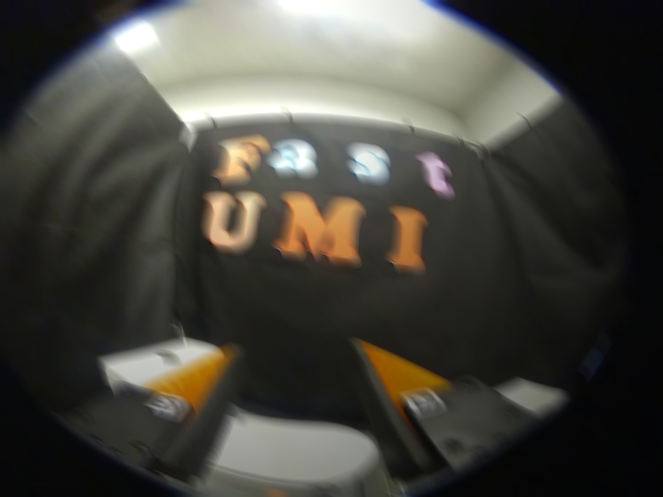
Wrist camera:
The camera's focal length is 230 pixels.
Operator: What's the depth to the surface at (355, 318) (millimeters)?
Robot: 1034
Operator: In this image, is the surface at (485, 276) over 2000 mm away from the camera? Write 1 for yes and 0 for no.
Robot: 0
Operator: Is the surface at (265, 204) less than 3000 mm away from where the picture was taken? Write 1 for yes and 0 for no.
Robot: 1
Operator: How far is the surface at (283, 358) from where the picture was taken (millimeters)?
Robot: 1026
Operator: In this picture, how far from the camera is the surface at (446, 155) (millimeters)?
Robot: 1176
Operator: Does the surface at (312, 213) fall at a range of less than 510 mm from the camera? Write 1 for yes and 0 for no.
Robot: 0
